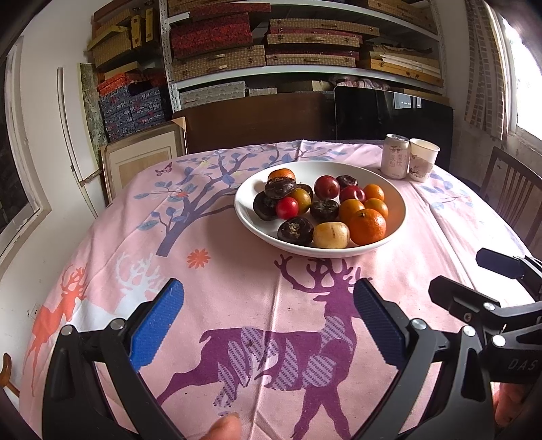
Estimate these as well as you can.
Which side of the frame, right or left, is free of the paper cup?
Left.
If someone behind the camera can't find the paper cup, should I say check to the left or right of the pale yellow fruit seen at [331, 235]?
Right.
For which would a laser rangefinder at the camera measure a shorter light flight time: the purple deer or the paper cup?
The purple deer.
